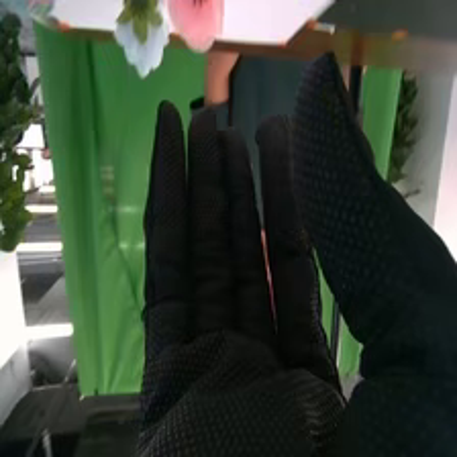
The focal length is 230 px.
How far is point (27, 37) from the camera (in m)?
2.311
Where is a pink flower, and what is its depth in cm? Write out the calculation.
Pixel: (198, 23)
Opposite edges: (174, 25), (221, 25)
Span in the image = 221 - 174 = 47 px
True span: about 3.8 cm
Distance from the camera = focal length * true span / span in the image = 230 * 3.8 / 47 = 18.6 cm
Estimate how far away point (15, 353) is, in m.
2.691
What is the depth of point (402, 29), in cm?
26.9
